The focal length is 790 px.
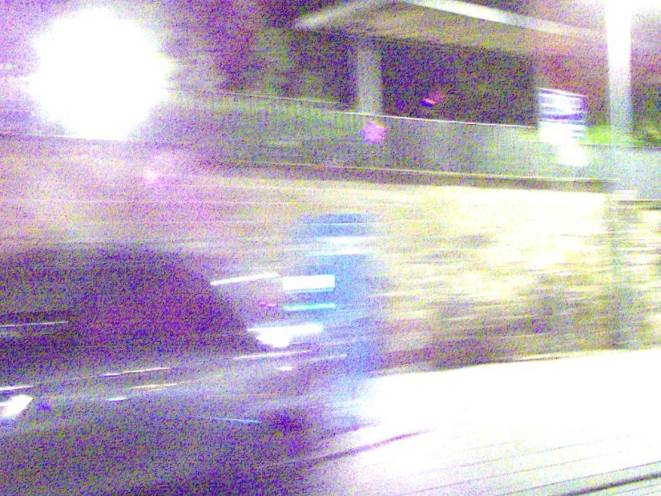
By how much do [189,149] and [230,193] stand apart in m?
1.73

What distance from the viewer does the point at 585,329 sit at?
1290 centimetres

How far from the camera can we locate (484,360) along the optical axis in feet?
34.9

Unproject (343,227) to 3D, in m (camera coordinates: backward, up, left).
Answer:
(-6.78, 0.17, -0.10)

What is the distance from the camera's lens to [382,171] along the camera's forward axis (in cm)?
1044

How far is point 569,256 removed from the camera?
41.8ft

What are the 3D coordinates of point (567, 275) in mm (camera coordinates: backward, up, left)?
(-12733, -404, -3599)

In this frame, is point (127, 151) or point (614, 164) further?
point (614, 164)

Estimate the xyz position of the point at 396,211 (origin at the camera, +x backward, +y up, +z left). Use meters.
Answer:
(-10.51, 0.47, -0.83)

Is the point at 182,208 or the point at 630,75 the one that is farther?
the point at 630,75

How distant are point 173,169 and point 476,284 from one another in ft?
16.3

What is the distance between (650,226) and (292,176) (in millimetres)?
7536

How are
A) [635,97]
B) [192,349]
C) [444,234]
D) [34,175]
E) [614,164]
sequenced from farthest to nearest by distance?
[635,97] > [614,164] > [444,234] > [34,175] > [192,349]

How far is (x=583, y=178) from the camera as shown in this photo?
1316 centimetres

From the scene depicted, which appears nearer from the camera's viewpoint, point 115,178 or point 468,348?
point 115,178

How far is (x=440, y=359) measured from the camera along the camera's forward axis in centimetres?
1057

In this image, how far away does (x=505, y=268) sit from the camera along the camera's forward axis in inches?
467

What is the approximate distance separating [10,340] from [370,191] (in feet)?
23.3

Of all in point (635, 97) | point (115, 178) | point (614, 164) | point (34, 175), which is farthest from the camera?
point (635, 97)

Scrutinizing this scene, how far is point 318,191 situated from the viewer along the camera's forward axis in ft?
31.5

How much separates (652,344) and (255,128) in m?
7.22

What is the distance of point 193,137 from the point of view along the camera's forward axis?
946 centimetres

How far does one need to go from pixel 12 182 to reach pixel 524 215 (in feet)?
25.3
